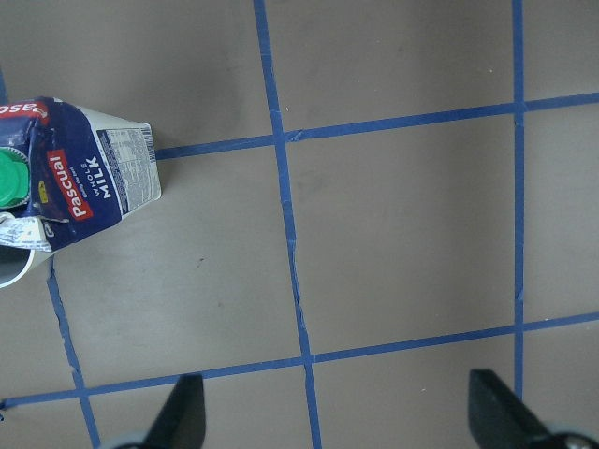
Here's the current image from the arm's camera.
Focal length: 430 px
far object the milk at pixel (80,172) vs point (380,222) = point (380,222)
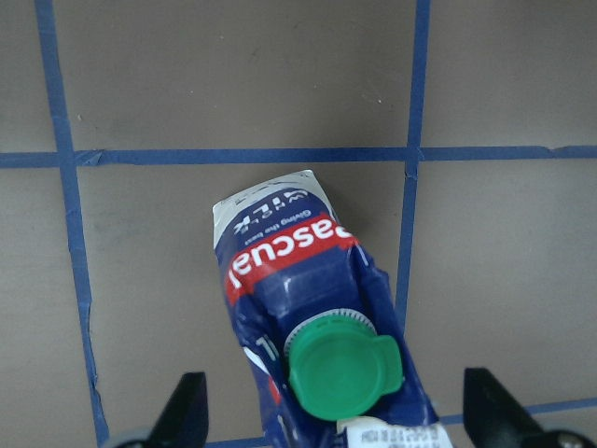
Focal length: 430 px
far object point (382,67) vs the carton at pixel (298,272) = point (382,67)
